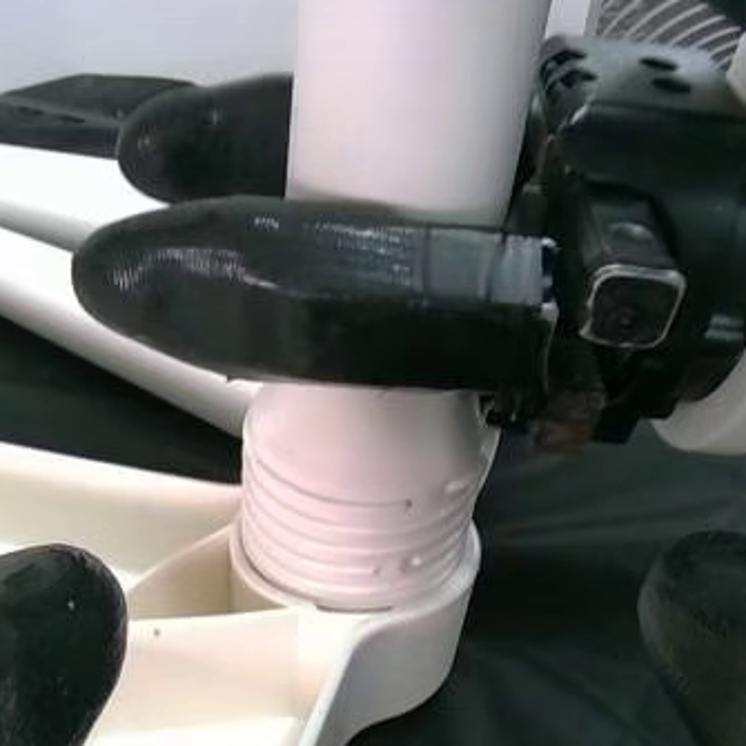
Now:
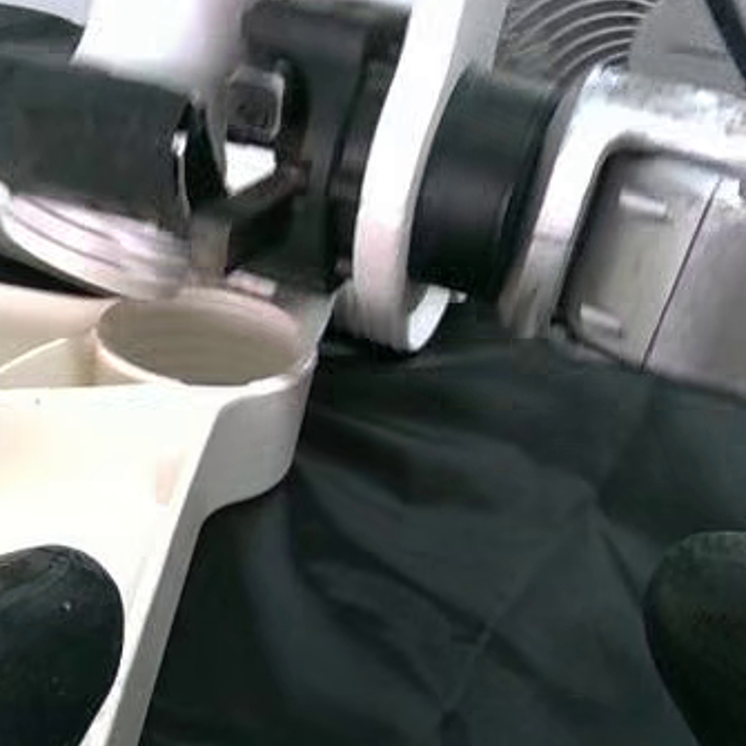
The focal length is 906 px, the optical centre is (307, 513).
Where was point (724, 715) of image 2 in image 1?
on the gripper
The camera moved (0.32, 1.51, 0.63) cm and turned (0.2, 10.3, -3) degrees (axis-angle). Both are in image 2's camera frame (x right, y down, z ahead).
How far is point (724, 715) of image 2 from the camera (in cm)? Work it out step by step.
Same point in image 1: it moves with the camera, so can't triangulate
Estimated depth ≈ 8.3 cm
